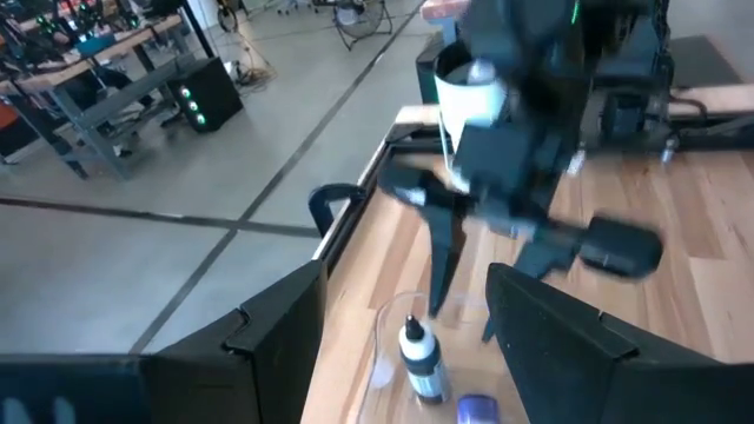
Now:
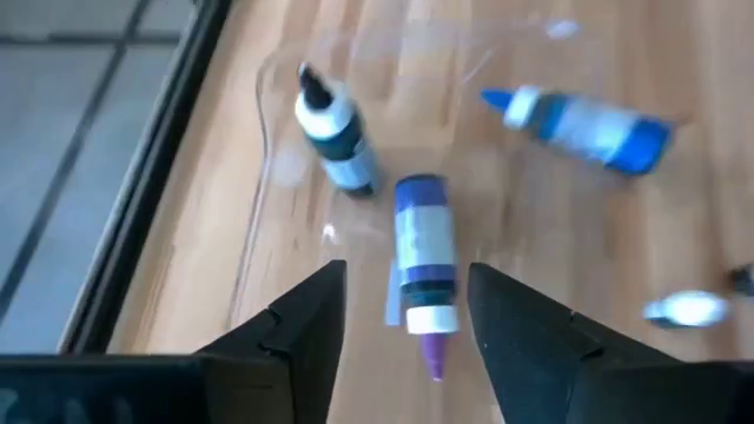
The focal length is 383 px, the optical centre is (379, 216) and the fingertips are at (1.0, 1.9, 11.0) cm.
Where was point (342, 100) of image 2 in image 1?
[429, 336]
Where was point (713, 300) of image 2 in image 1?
out of view
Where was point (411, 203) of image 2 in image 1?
[469, 415]
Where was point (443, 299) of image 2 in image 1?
out of view
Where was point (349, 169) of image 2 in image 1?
[427, 382]
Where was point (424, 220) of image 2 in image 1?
out of view
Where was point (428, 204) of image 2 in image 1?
[482, 418]
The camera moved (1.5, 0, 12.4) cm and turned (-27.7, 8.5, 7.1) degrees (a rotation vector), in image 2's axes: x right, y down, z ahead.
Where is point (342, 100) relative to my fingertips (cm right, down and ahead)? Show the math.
Match in image 1: (429, 336)
Lens distortion: small
Corrected for the turn = (429, 336) rotated by (27.7, -8.5, -7.1) degrees = (373, 143)
Parallax in y = 143 - 100 = 43 px
Pixels from centre = 143 - 216 = -73 px
Depth = (focal length * move down - pixels from centre * move ahead) / parallax = (383 * 0 - (-73) * 12.4) / 43 = (0 - (-905.2)) / 43 = 905.2 / 43 = 21.1 cm
Right of the camera = (x - centre x) * depth / focal length = (342 - 379) * 21.1 / 383 = -2.0 cm
Down from the camera = (y - centre y) * depth / focal length = (100 - 216) * 21.1 / 383 = -6.4 cm
From the fingertips = (right, down, depth) - fingertips = (-2.0, -6.4, 21.1) - (1.0, 1.9, 11.0) = (-3.0, -8.3, 10.1) cm
Would closing now pinch that exact spot? no
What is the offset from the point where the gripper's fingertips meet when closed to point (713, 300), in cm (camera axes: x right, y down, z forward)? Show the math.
Match in image 1: out of view, so can't triangulate
Estimated depth ~ 18.4 cm
Right of the camera ~ 16.3 cm
Down from the camera ~ 4.1 cm
From the fingertips = (right, down, depth) - fingertips = (16.3, 4.1, 18.4) - (1.0, 1.9, 11.0) = (15.3, 2.2, 7.4) cm
Would closing now pinch that exact spot? no
